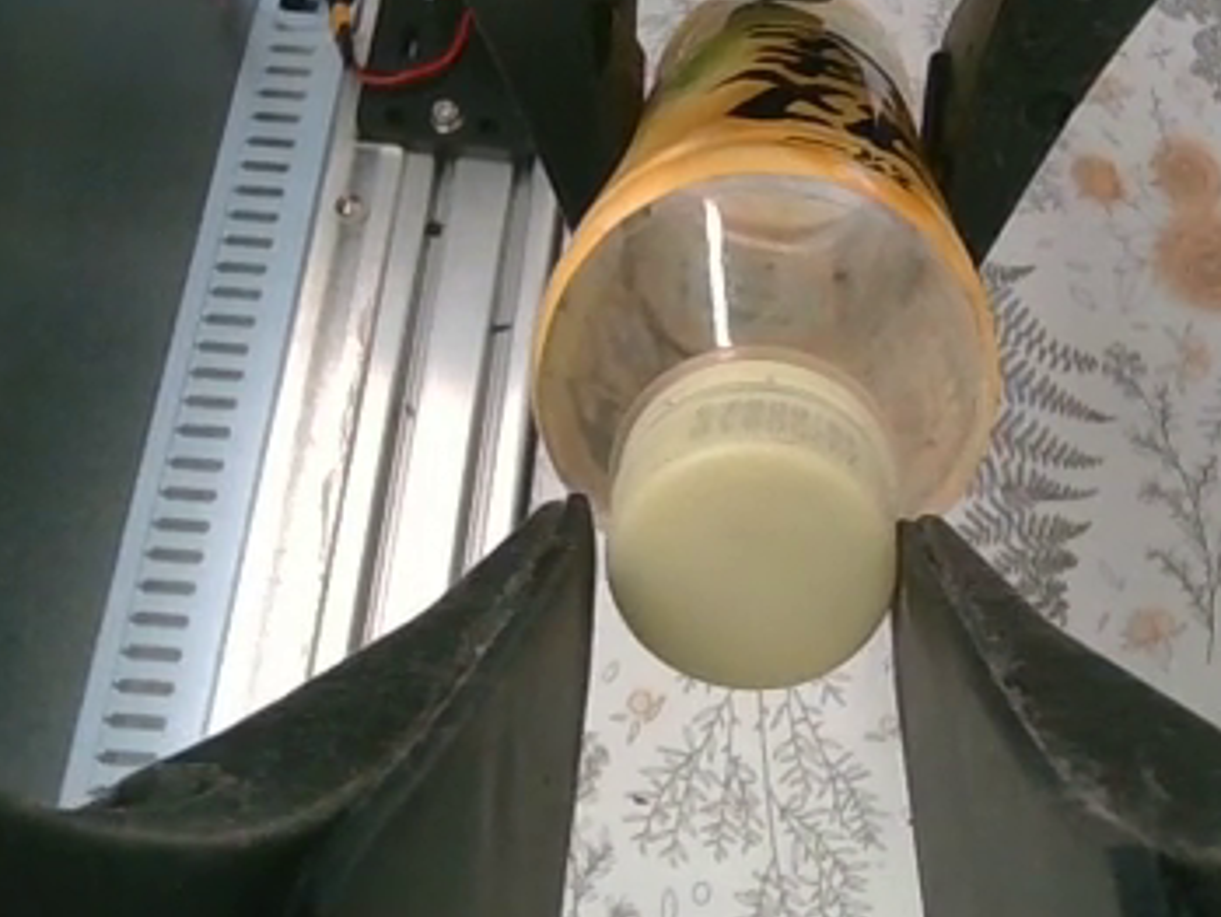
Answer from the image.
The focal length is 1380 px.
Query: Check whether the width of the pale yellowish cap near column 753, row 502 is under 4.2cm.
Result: yes
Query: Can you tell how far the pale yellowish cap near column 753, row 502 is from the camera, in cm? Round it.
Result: 14
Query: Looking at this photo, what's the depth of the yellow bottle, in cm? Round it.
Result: 16
